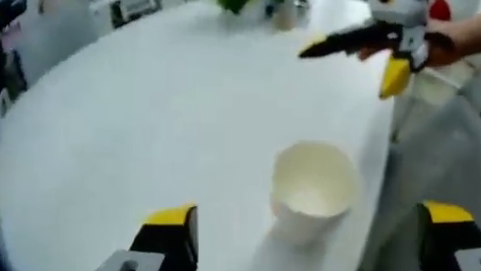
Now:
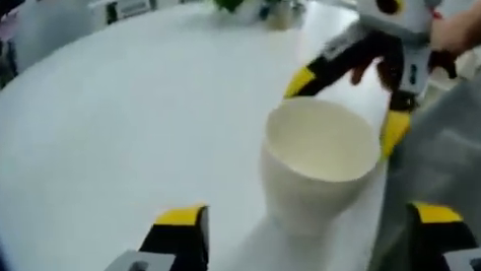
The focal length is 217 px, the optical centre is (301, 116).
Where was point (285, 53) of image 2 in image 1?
[290, 57]
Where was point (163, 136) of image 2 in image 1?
[180, 155]
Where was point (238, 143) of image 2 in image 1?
[248, 160]
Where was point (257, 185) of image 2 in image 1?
[265, 199]
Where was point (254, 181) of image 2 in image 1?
[263, 195]
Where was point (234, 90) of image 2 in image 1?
[242, 104]
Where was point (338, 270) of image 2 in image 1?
out of view
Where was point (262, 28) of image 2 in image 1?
[267, 29]
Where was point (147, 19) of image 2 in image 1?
[152, 22]
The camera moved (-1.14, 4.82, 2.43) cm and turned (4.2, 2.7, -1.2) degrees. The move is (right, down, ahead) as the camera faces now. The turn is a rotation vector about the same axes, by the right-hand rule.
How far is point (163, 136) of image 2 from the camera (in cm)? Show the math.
Same point in image 1: (180, 155)
Lens distortion: too large to triangulate
Depth ≈ 24.8 cm
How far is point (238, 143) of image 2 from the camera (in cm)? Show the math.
Same point in image 1: (248, 160)
Lens distortion: small
Without the rotation = (248, 160) rotated by (-4.2, -2.7, 1.2) degrees = (235, 176)
Disparity in y = 176 - 143 = 33 px
Pixels from centre = 176 - 116 = 60 px
Depth = (focal length · move down - pixels from centre · move ahead) / disparity = (217 · 4.82 - 60 · 2.43) / 33 = (1045.94 - 145.8) / 33 = 900.14 / 33 = 27.3 cm
